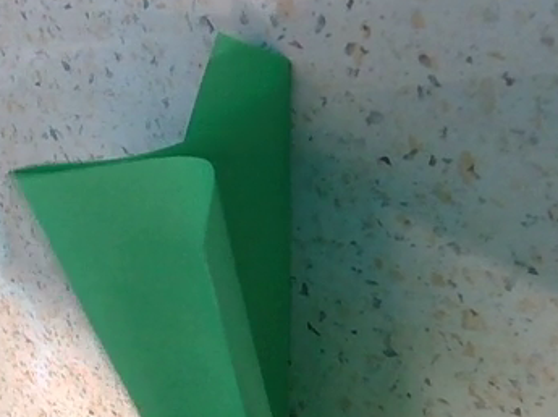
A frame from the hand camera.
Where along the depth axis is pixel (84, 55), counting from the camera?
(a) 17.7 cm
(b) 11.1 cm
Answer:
(a) 17.7 cm
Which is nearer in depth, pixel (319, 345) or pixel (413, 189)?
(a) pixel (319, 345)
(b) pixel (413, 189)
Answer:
(b) pixel (413, 189)
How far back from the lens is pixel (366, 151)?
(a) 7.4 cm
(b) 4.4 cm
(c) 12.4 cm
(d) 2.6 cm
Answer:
(c) 12.4 cm
